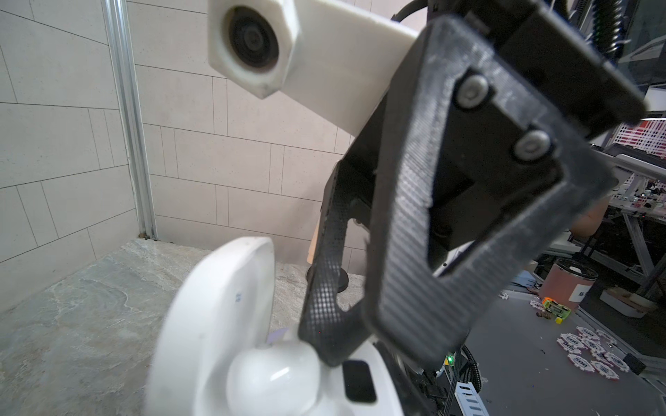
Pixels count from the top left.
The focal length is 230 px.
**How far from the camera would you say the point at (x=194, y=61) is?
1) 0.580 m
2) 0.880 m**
1

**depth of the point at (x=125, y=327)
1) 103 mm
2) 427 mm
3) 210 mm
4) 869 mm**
2

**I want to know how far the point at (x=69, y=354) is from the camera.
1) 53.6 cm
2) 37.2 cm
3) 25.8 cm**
2

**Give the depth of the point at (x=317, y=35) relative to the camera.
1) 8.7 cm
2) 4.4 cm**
1

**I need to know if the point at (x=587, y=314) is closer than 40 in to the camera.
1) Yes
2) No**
1

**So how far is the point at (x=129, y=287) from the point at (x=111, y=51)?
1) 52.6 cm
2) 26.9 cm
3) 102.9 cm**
1

